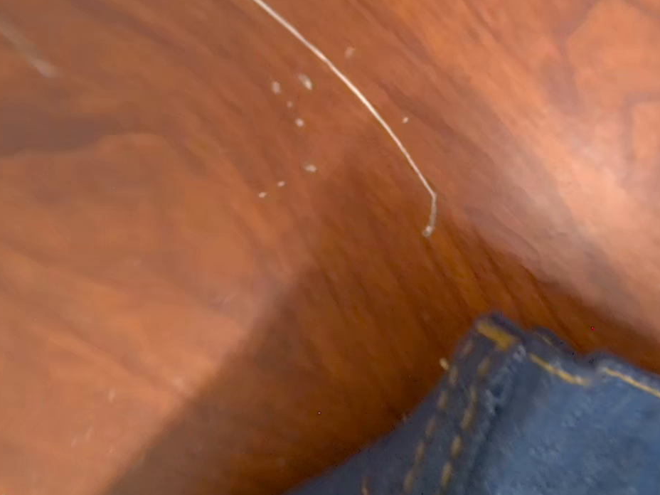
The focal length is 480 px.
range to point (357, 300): 12 cm
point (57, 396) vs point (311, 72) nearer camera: point (311, 72)
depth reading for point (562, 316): 12 cm
